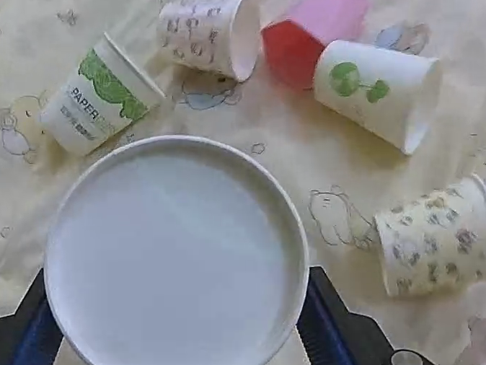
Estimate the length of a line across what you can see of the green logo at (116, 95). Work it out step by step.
Actual size ≈ 6.1 cm
Edge pixels: (84, 60), (138, 118)
Size in the image = √((138 − 84)² + (118 − 60)²) = 79 px
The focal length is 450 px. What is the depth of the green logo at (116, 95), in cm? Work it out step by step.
Distance from the camera = focal length × actual size ÷ size in the image = 450 × 6.1 ÷ 79 = 34.7 cm
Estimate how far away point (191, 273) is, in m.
0.097
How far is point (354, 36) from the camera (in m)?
0.348
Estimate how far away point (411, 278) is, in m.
0.224
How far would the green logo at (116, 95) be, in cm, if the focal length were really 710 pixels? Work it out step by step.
Distance from the camera = focal length × actual size ÷ size in the image = 710 × 6.1 ÷ 79 = 54.8 cm
